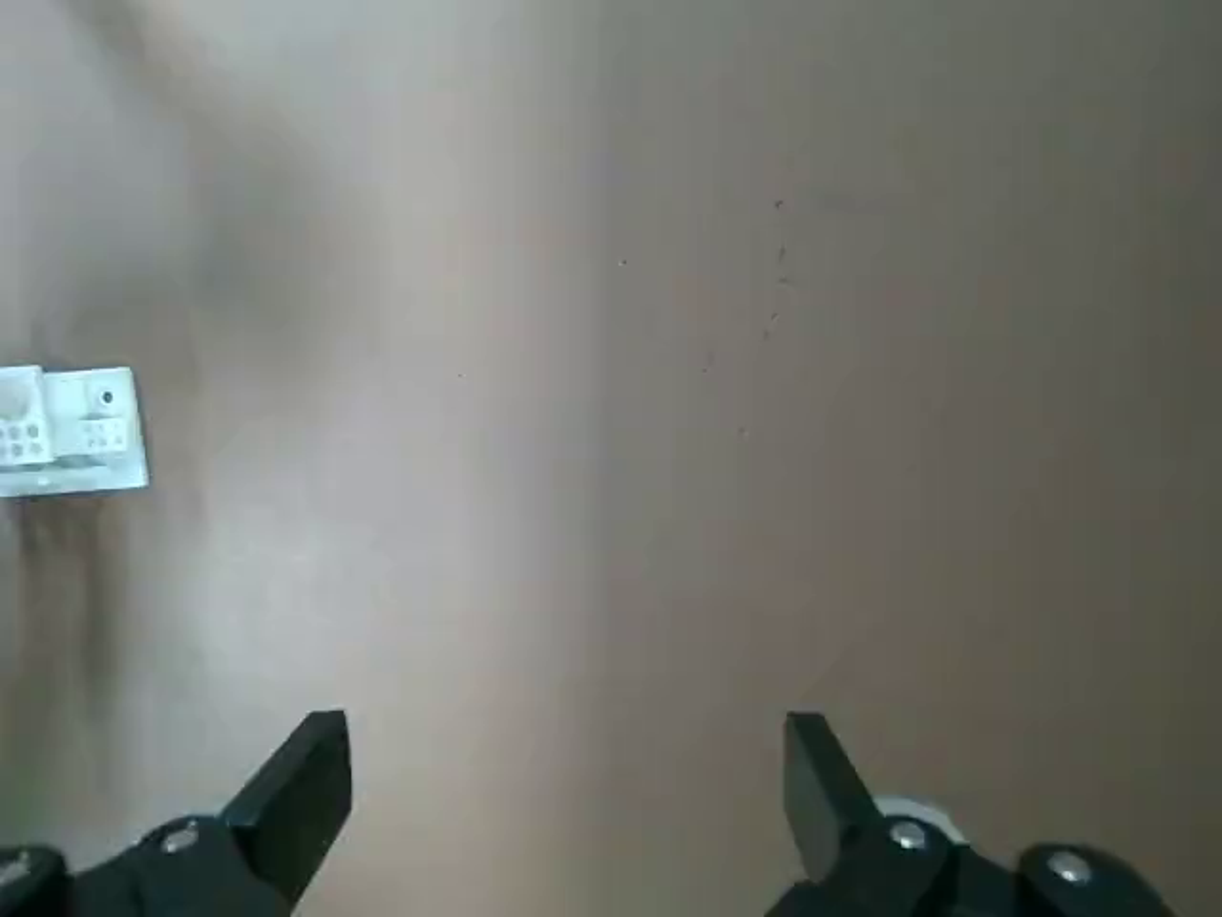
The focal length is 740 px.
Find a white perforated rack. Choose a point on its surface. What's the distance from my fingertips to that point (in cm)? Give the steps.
Where the fingertips would meet: at (573, 721), depth ~ 15.6 cm
White perforated rack: at (69, 425), depth ~ 60.9 cm
Forward = object depth - fingertip depth = 60.9 - 15.6 = 45.3 cm
Right of the fingertips ~ -44.4 cm
Down from the fingertips ~ -8.5 cm
Straight-line distance = sqrt(forward**2 + right**2 + down**2) = sqrt(45.3**2 + (-44.4)**2 + (-8.5)**2) = 64.0 cm
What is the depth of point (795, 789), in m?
0.138
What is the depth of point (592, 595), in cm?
60.7
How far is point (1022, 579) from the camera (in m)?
0.581
